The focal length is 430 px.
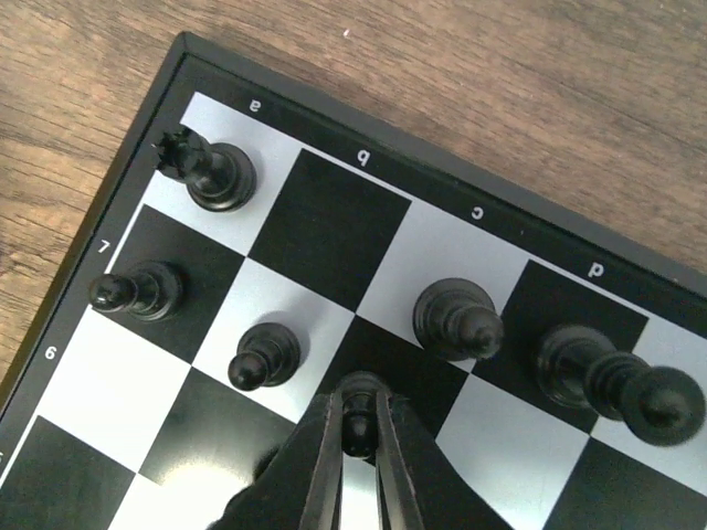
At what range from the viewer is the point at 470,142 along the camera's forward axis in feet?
0.406

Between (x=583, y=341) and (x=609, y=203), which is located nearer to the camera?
(x=583, y=341)

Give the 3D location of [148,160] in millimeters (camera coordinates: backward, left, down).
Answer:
(-114, 54, -28)

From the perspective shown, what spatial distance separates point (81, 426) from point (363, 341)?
79 mm

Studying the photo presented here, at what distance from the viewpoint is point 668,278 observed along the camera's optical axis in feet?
0.332

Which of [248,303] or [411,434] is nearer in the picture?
[411,434]

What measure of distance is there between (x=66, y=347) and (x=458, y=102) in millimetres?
128

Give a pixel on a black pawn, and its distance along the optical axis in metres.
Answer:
(356, 411), 0.093 metres

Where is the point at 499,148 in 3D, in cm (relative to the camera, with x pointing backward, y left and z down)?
(-12.3, -4.3, -3.3)

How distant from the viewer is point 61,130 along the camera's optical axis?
0.441 feet

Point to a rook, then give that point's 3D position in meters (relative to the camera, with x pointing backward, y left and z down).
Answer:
(215, 175), at (-0.096, 0.030, -0.020)

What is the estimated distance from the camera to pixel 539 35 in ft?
0.405

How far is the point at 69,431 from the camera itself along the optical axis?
0.113 meters

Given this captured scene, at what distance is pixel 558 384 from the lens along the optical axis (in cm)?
9.4

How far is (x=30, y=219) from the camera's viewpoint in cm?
13.4

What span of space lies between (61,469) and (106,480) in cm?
1.3

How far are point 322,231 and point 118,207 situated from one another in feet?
0.182

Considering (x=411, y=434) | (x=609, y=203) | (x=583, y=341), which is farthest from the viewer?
(x=609, y=203)

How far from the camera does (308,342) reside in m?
0.109
